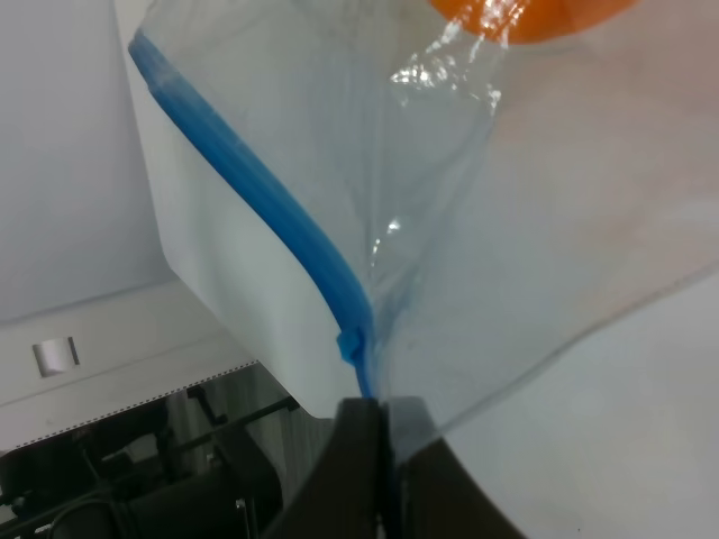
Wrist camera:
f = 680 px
please estimate depth for the point at (472, 206)
[A] 55.8 cm
[B] 30.3 cm
[C] 16.5 cm
[D] 9.0 cm

B

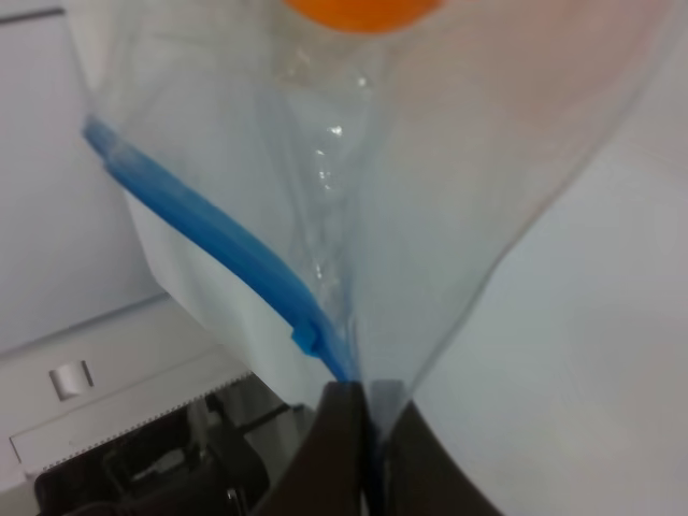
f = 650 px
please estimate depth for the point at (130, 382)
[A] 139.7 cm
[B] 279.4 cm
[C] 1118.0 cm
[D] 558.9 cm

A

